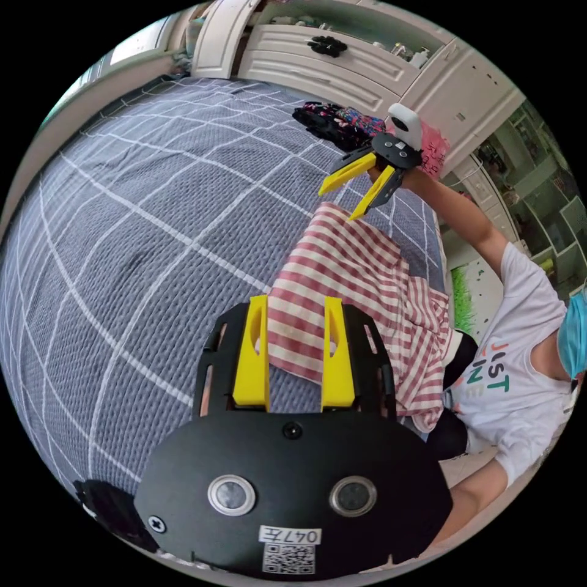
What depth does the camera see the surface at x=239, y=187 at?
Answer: About 0.27 meters
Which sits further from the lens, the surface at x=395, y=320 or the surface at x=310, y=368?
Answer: The surface at x=395, y=320
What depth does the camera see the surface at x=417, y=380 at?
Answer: About 0.23 meters
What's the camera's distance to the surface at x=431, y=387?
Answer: About 0.22 meters
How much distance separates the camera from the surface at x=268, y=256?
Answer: About 0.25 meters
